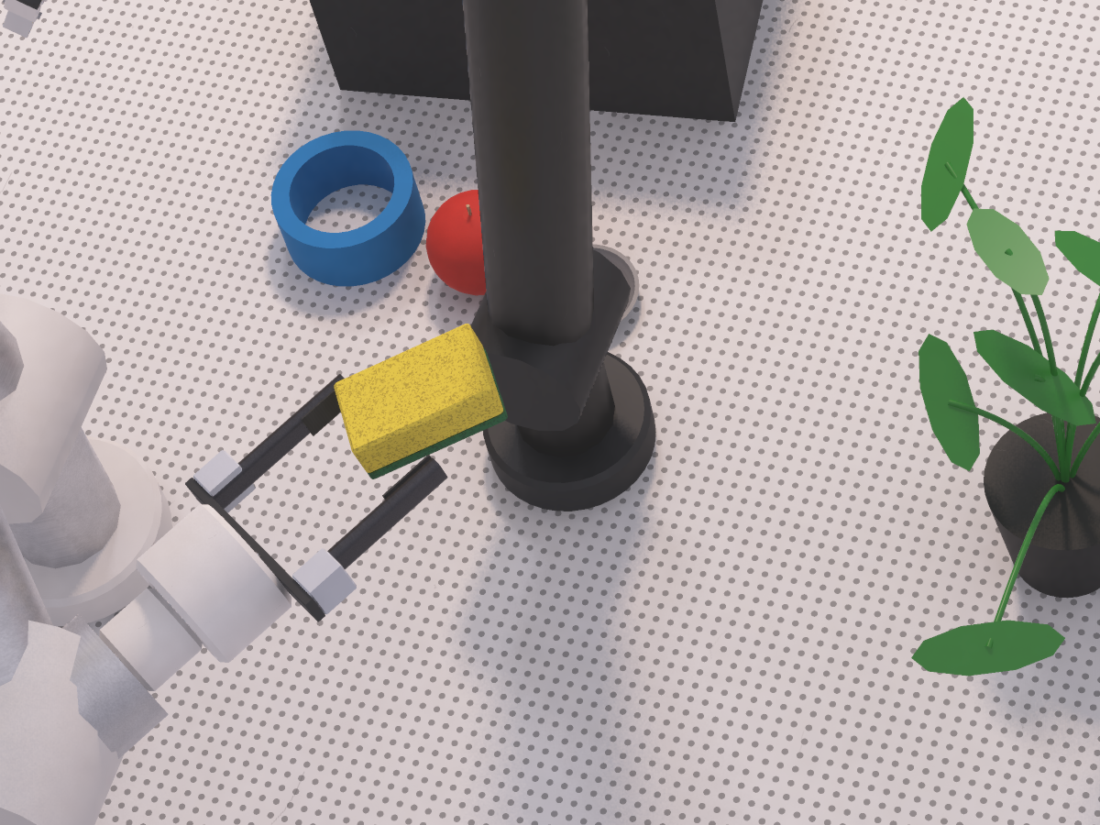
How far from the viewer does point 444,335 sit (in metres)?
1.762

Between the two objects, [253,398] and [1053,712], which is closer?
[1053,712]

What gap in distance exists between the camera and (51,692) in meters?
1.677

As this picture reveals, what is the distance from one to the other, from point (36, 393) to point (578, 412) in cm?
34.0

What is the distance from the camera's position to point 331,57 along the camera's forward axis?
7.207ft

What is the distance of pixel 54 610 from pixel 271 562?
0.335m

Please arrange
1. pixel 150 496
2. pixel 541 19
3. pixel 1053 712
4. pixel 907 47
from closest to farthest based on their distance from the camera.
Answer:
pixel 541 19 < pixel 1053 712 < pixel 150 496 < pixel 907 47

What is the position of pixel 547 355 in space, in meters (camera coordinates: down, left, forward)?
(-0.036, 0.001, 1.870)

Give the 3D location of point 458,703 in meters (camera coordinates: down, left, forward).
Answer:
(0.189, 0.059, 1.946)

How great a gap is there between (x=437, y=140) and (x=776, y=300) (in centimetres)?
29.3

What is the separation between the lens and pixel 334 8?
7.037ft

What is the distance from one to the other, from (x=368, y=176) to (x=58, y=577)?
1.252 feet

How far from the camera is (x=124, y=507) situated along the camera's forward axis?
2023 mm

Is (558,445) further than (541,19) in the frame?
Yes

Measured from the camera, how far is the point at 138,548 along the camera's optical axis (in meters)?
2.004

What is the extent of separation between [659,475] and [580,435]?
7.2cm

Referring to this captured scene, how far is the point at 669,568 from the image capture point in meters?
1.974

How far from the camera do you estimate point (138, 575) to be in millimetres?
2008

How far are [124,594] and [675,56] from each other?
53.6 centimetres

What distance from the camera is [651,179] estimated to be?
214.3 centimetres

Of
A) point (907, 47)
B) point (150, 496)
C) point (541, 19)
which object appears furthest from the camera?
point (907, 47)

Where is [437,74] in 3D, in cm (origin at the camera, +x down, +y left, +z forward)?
(-24.6, 8.2, 218.7)

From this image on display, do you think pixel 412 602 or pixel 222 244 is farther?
pixel 222 244
